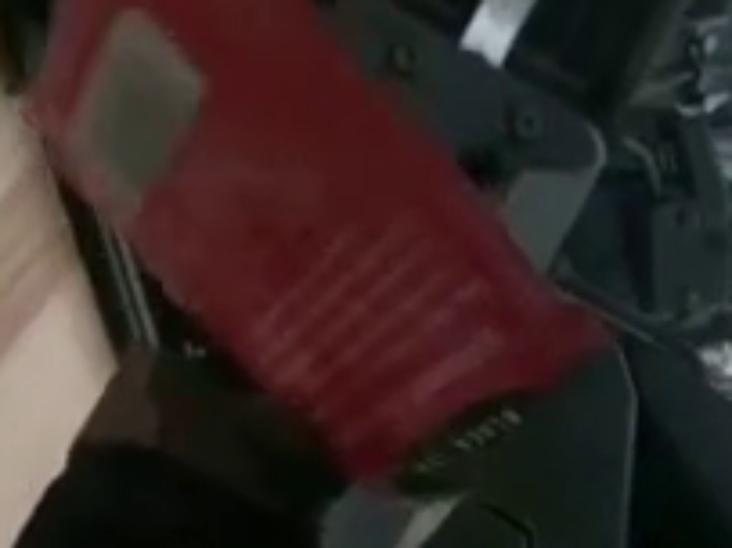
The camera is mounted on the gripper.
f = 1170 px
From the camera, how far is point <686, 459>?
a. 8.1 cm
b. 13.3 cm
a. 8.1 cm
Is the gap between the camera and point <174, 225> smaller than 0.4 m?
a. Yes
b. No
a. Yes
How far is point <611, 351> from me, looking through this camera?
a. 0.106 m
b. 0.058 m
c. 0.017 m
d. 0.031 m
a. 0.106 m
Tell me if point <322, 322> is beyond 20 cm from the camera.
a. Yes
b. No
b. No
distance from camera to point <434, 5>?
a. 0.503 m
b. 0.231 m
b. 0.231 m
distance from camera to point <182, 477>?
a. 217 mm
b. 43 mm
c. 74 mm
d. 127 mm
a. 217 mm
